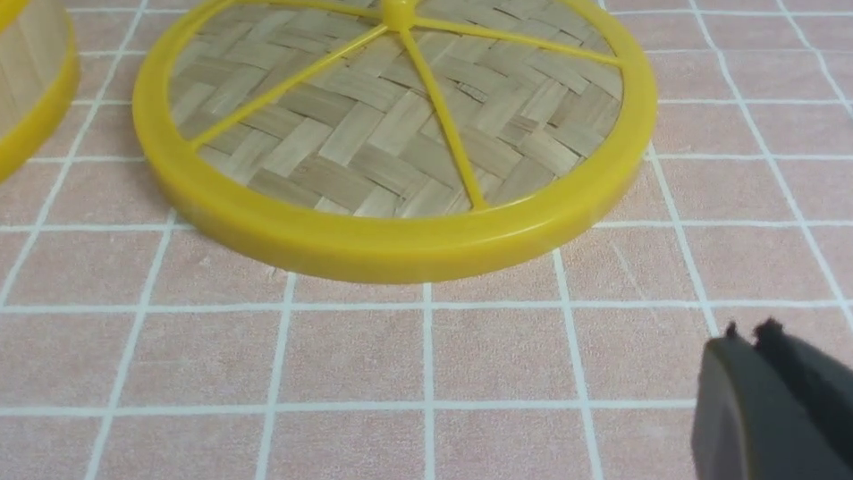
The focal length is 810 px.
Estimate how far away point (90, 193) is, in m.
0.324
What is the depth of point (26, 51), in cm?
32.8
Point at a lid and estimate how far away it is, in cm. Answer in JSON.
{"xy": [404, 95], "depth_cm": 32.4}
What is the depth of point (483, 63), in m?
0.340
